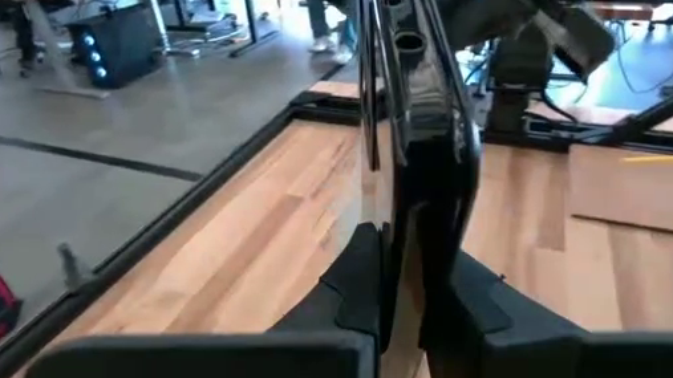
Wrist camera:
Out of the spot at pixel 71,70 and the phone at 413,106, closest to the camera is the phone at 413,106.
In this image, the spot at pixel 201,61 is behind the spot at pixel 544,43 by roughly 364.9 cm.
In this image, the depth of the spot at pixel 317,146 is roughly 69.5 cm.
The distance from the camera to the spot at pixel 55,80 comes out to 411.4 cm.
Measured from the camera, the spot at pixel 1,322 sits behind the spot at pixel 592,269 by 119.2 cm.
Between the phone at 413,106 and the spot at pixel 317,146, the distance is 63.7 cm.
